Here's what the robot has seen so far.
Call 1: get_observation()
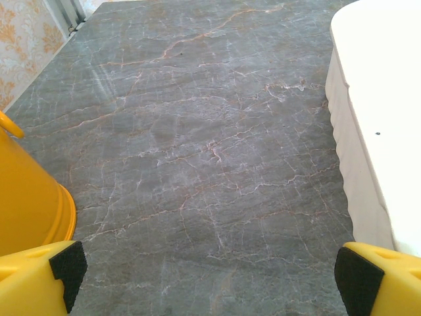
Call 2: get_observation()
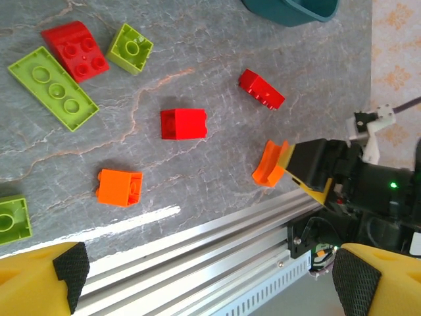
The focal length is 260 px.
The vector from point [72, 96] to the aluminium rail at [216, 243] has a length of 0.251 metres.
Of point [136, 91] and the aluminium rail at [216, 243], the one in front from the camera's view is point [136, 91].
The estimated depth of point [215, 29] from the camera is 0.323 metres.
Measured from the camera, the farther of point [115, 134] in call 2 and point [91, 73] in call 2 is point [115, 134] in call 2.
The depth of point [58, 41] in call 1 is 0.418 metres.
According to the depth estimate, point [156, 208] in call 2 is 0.290 metres from the camera.
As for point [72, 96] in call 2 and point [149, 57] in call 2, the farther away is point [149, 57] in call 2.
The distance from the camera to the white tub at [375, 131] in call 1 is 0.121 metres.
